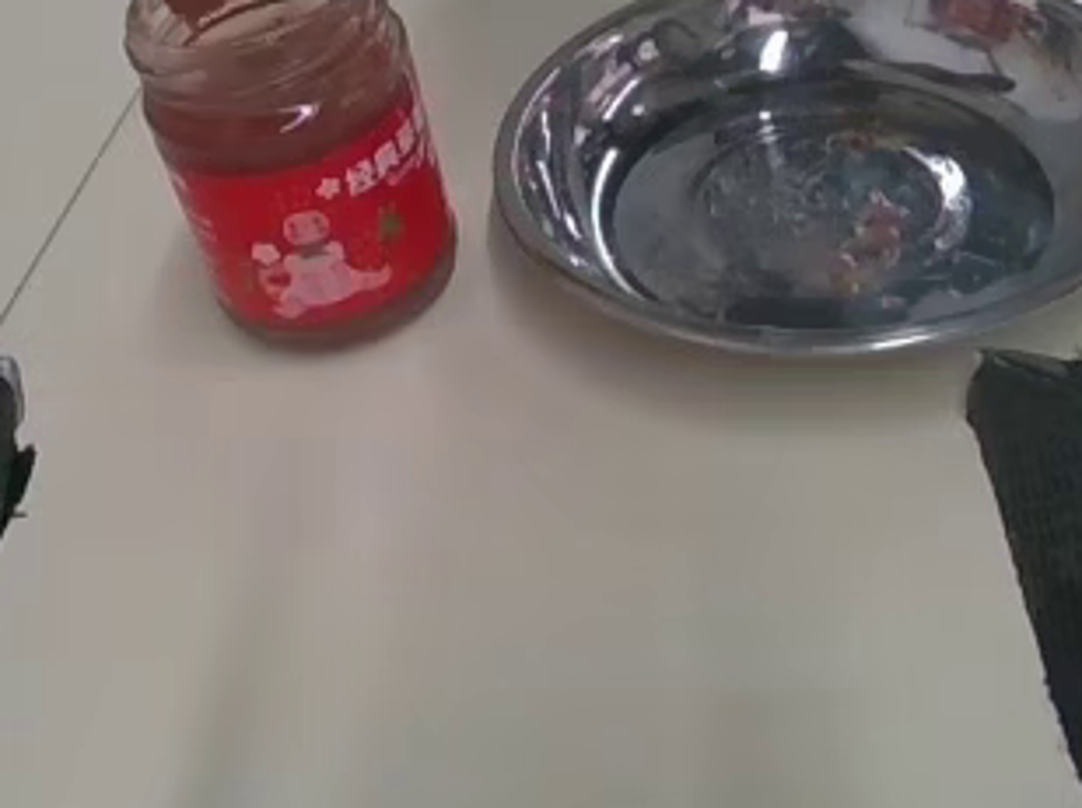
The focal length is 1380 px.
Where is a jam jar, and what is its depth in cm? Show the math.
Pixel: (281, 103)
Endpoints: (175, 193), (419, 95)
Size in the image = √((419 − 175)² + (193 − 95)²) = 263 px
True size ≈ 5.6 cm
Distance = focal length × true size / size in the image = 1380 × 5.6 / 263 = 29.4 cm
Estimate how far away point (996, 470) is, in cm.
9.6
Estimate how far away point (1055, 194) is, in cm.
28.2
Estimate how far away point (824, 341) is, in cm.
25.7
